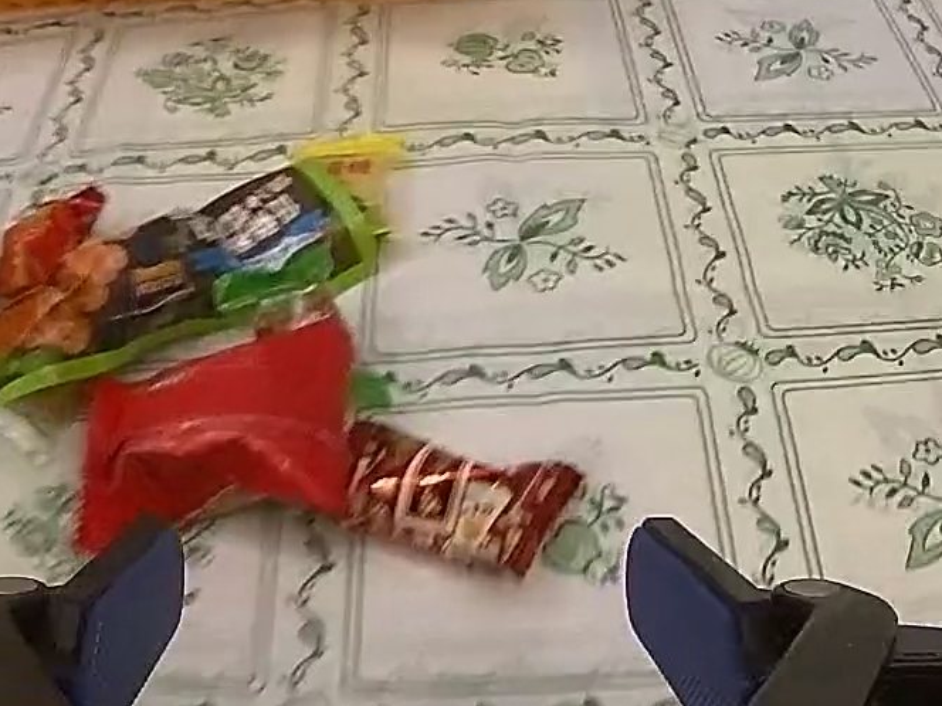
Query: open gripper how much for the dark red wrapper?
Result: 2.2 cm
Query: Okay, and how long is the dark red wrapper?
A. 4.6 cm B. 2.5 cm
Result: A.
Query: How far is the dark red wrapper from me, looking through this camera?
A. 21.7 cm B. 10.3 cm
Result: A.
